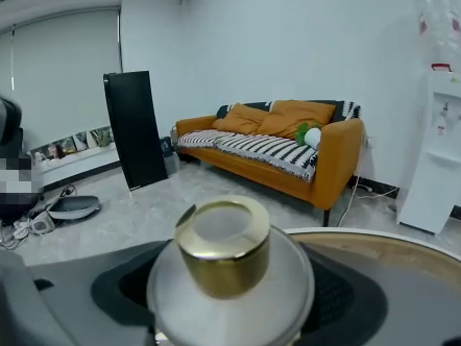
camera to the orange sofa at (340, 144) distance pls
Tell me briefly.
583 mm, roughly.
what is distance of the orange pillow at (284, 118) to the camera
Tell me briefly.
It's roughly 1191 mm from the lens.
